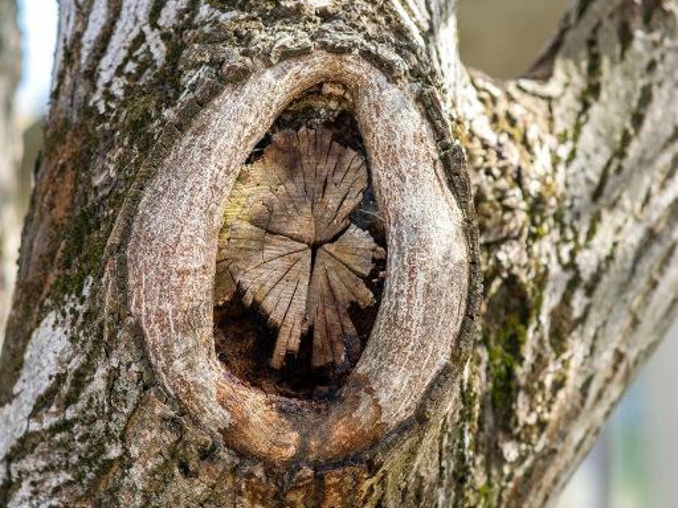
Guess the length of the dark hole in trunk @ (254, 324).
approximately 0.180 m
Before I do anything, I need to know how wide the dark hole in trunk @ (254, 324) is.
approximately 0.096 m
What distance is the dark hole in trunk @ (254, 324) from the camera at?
approximately 0.632 m
